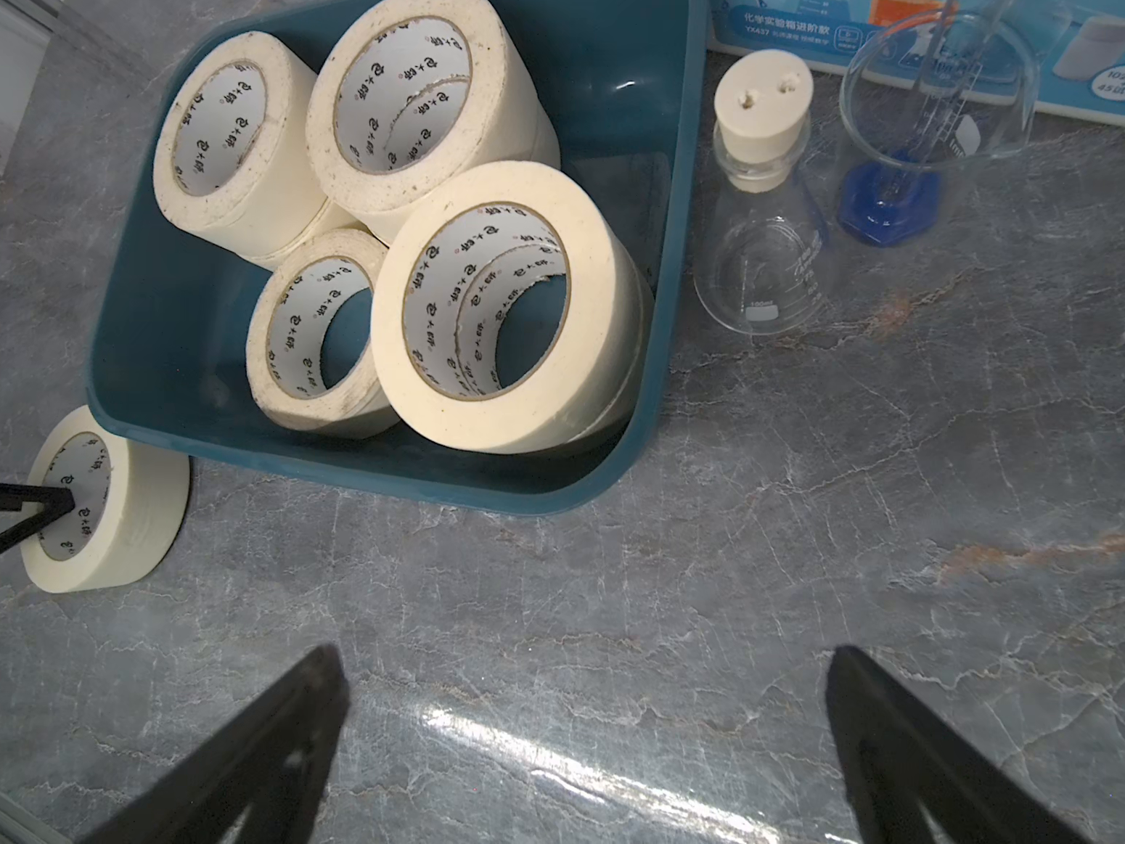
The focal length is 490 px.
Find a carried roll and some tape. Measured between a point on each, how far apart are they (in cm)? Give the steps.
Carried roll: at (422, 104), depth ≈ 29.2 cm
Tape: at (331, 268), depth ≈ 30.6 cm
Difference in the image plane ≈ 10.6 cm
Depth difference = 30.6 - 29.2 = 1.4 cm
Straight-line distance = sqrt(difference in the image plane^2 + depth difference^2) = sqrt(10.6^2 + 1.4^2) = 10.7 cm
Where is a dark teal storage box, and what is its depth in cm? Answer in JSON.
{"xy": [606, 32], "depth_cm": 26.2}
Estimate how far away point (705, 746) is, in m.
0.216
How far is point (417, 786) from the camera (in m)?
0.257
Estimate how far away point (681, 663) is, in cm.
22.5
